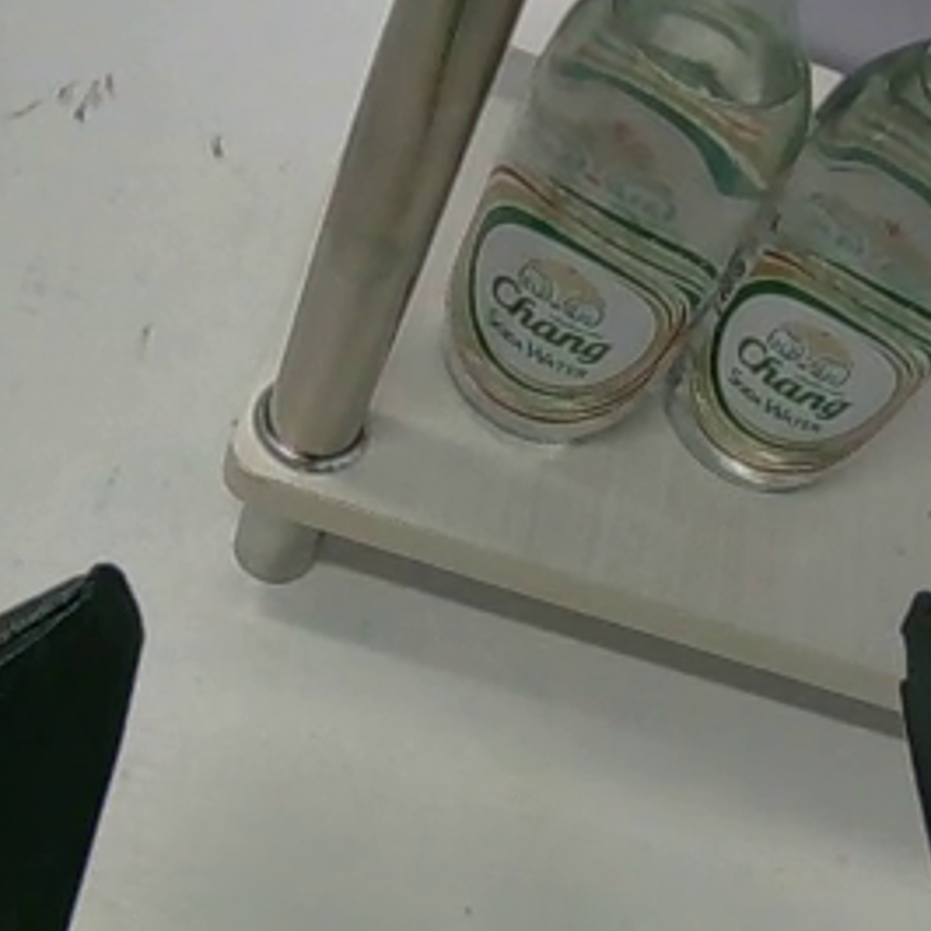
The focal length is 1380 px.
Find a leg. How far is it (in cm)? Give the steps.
Position in the image: (470, 26)
Edge pixels: (392, 5), (507, 47)
Span in the image = √((507 − 392)² + (47 − 5)²) = 122 px
Real span ≈ 2.2 cm
Depth = focal length × real span ÷ span in the image = 1380 × 2.2 ÷ 122 = 24.9 cm
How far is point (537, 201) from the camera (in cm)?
32.1
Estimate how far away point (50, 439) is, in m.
0.405
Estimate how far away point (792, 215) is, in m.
0.333
